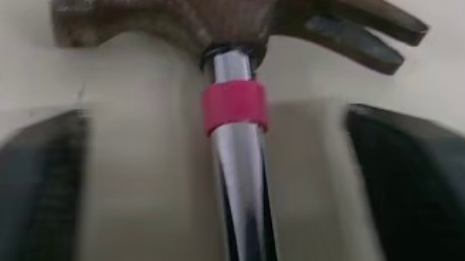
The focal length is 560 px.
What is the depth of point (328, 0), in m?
0.111
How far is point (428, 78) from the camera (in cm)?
11.1
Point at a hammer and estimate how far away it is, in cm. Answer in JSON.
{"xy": [217, 2], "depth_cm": 10.8}
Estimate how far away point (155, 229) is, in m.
0.094
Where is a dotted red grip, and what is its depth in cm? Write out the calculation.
Position in the image: (233, 101)
Edge pixels: (202, 110), (266, 103)
Size in pixels = √((266 - 202)² + (110 - 103)²) = 64 px
Actual size ≈ 1.1 cm
Distance from the camera = focal length × actual size / size in pixels = 560 × 1.1 / 64 = 9.6 cm
